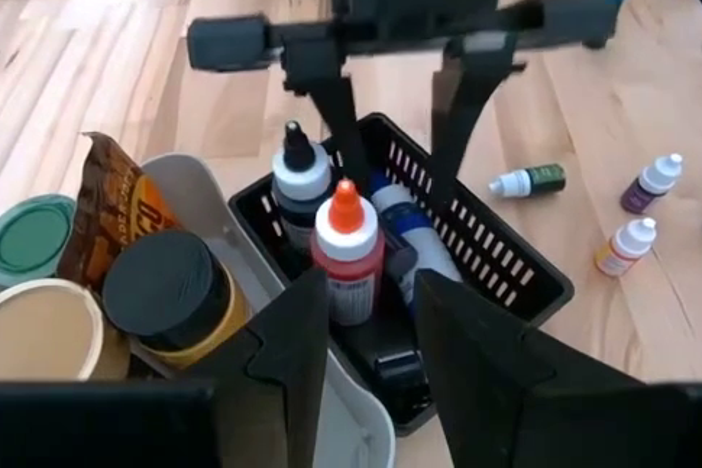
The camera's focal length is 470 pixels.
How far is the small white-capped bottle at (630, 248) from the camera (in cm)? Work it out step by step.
Real span: about 1.8 cm
Edges: (615, 233), (639, 257)
Span in pixels = sqrt((639 - 615)^2 + (257 - 233)^2) = 34 px
Depth = focal length * real span / span in pixels = 470 * 1.8 / 34 = 24.9 cm
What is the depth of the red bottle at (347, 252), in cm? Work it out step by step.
Real span: about 3.4 cm
Edges: (311, 252), (382, 252)
Span in pixels = 382 - 311 = 71 px
Depth = focal length * real span / span in pixels = 470 * 3.4 / 71 = 22.5 cm
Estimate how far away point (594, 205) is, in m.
0.31
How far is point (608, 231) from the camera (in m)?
0.30
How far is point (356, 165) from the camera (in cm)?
22.4
